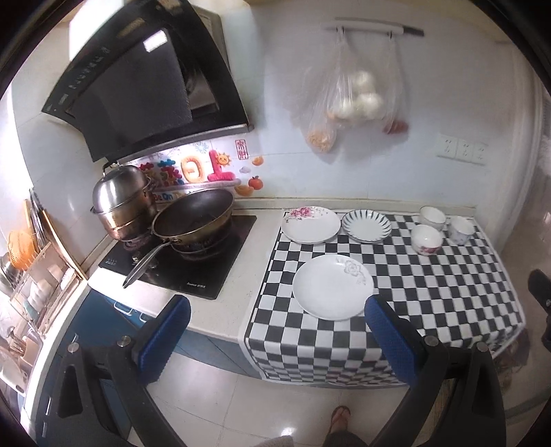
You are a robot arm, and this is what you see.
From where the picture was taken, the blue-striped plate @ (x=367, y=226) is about 72.7 cm away.
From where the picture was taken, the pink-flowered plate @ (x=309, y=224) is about 78.4 cm away.
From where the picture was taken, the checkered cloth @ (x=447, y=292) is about 45.6 cm away.
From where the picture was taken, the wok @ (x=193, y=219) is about 77.7 cm away.
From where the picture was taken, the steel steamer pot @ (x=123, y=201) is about 67.4 cm away.
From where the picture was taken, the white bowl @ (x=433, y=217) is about 65.3 cm away.
